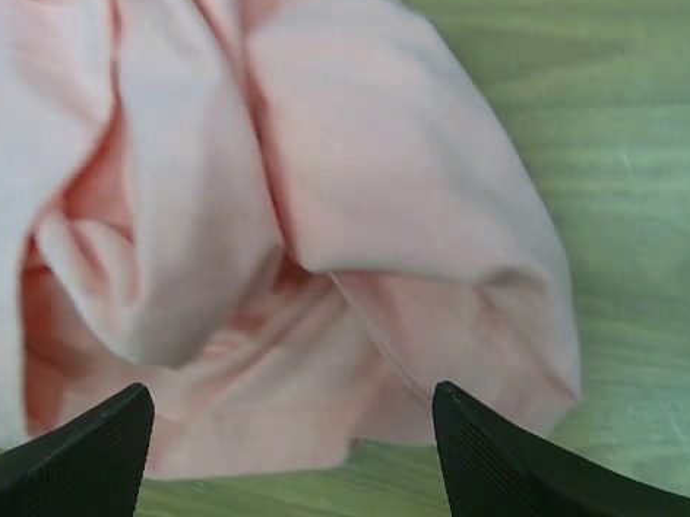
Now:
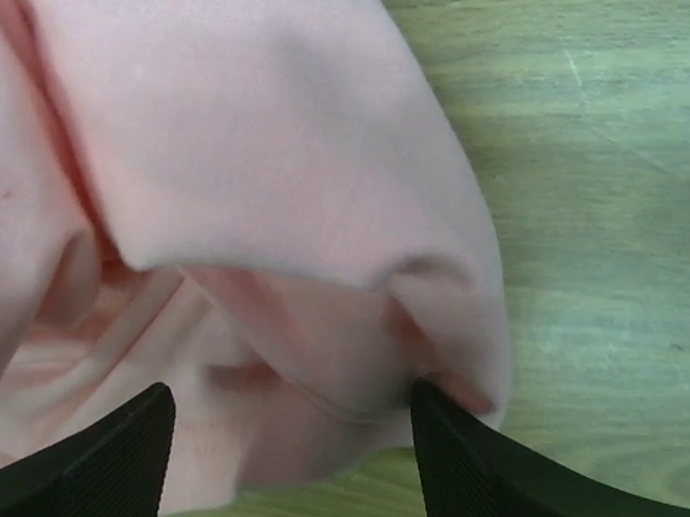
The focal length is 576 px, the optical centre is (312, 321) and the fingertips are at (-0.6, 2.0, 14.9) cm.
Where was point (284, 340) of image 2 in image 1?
[395, 336]
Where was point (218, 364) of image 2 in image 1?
[345, 357]
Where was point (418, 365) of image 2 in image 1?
[500, 363]
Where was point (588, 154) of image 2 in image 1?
[634, 220]
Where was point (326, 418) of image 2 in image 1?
[417, 403]
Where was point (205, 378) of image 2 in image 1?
[333, 367]
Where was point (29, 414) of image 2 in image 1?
[193, 383]
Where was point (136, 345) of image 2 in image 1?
[289, 335]
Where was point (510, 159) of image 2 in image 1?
[577, 221]
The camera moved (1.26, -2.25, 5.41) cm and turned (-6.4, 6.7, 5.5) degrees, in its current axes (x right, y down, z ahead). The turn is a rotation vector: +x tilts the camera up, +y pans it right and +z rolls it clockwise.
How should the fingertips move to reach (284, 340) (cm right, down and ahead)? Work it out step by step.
In image 1: (395, 336)
Lens distortion: small
Without the rotation = (395, 336) rotated by (6.4, -6.7, -5.5) degrees = (325, 267)
Disparity in y = 267 - 340 = -73 px
Pixels from centre = 267 - 321 = -54 px
Depth = (focal length * move down - pixels from centre * move ahead) / disparity = (576 * (-2.25) - (-54) * 5.41) / (-73) = (-1296 - (-292.14)) / (-73) = -1003.86 / (-73) = 13.8 cm
Right of the camera = (x - centre x) * depth / focal length = (284 - 312) * 13.8 / 576 = -0.7 cm
Down from the camera = (y - centre y) * depth / focal length = (340 - 321) * 13.8 / 576 = 0.5 cm
From the fingertips = (right, down, depth) - fingertips = (-0.7, 0.5, 13.8) - (-0.6, 2.0, 14.9) = (-0.1, -1.5, -1.1) cm
Between the fingers? no
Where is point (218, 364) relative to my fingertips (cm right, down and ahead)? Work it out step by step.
In image 1: (345, 357)
Lens distortion: small
Without the rotation = (345, 357) rotated by (6.4, -6.7, -5.5) degrees = (278, 293)
Disparity in y = 293 - 364 = -71 px
Pixels from centre = 293 - 321 = -28 px
Depth = (focal length * move down - pixels from centre * move ahead) / disparity = (576 * (-2.25) - (-28) * 5.41) / (-71) = (-1296 - (-151.48)) / (-71) = -1144.52 / (-71) = 16.1 cm
Right of the camera = (x - centre x) * depth / focal length = (218 - 312) * 16.1 / 576 = -2.6 cm
Down from the camera = (y - centre y) * depth / focal length = (364 - 321) * 16.1 / 576 = 1.2 cm
From the fingertips = (right, down, depth) - fingertips = (-2.6, 1.2, 16.1) - (-0.6, 2.0, 14.9) = (-2.0, -0.8, 1.2) cm
Between the fingers? maybe
